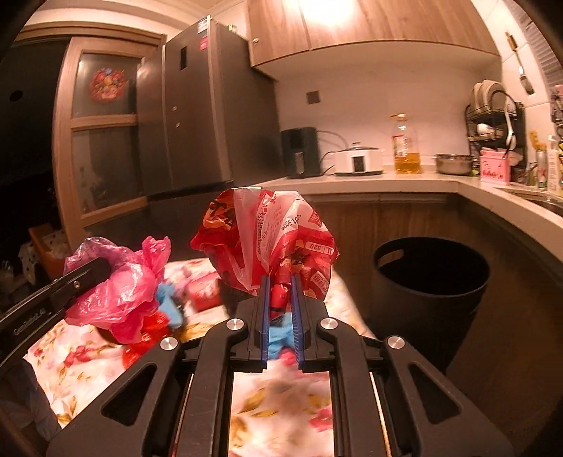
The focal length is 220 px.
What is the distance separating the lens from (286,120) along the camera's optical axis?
1400mm

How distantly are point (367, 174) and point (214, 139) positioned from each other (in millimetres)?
757

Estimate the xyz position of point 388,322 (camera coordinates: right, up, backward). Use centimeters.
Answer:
(16.2, -13.8, -27.3)

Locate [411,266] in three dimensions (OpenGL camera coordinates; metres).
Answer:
(0.285, -0.080, -0.407)

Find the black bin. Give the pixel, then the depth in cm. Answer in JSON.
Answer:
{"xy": [429, 281], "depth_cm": 39.0}

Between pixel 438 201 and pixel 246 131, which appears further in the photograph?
pixel 246 131

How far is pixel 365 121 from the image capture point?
46.68 inches

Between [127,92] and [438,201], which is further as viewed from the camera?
[127,92]

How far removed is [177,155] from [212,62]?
20.16 inches

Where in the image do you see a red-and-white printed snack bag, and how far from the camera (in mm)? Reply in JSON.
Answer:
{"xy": [267, 239], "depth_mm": 130}

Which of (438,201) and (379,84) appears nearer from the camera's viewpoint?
(438,201)

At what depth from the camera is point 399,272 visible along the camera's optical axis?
0.414 meters

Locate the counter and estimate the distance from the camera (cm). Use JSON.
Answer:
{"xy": [387, 182], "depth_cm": 75.9}

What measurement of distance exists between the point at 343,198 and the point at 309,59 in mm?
881

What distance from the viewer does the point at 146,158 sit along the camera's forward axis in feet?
3.712

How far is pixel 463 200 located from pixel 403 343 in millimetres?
862

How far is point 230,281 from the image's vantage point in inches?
5.63

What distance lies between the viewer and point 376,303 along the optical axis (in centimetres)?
30.4

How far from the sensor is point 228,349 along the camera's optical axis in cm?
6.5

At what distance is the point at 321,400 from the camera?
18.3 centimetres
